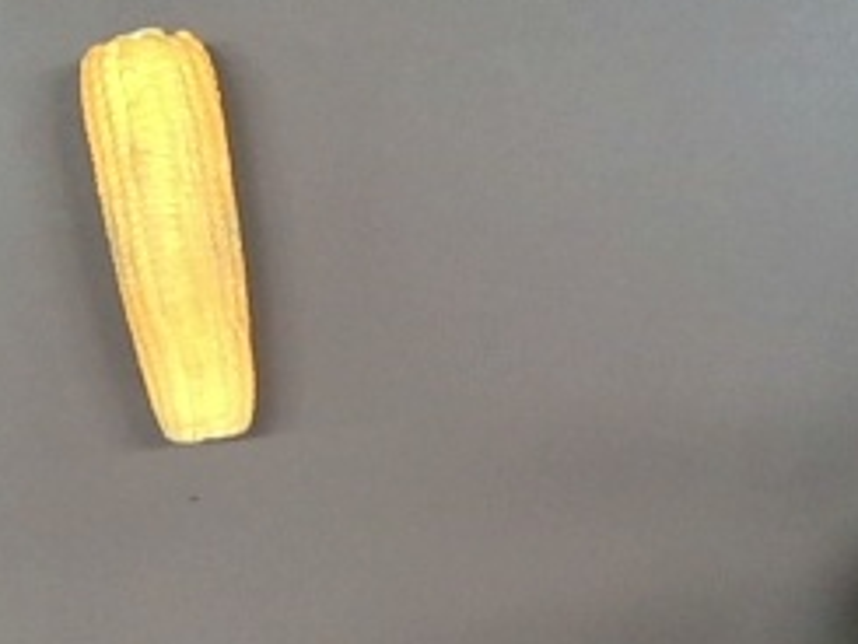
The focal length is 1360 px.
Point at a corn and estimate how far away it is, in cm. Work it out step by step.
Position in the image: (148, 78)
Endpoints: (139, 34), (207, 438)
Size in pixels = √((207 - 139)² + (438 - 34)²) = 410 px
Physical size ≈ 15.2 cm
Distance = focal length × physical size / size in pixels = 1360 × 15.2 / 410 = 50.4 cm
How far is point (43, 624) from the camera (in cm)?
57.7
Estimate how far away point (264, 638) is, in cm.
58.5
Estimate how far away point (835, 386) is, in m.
0.578
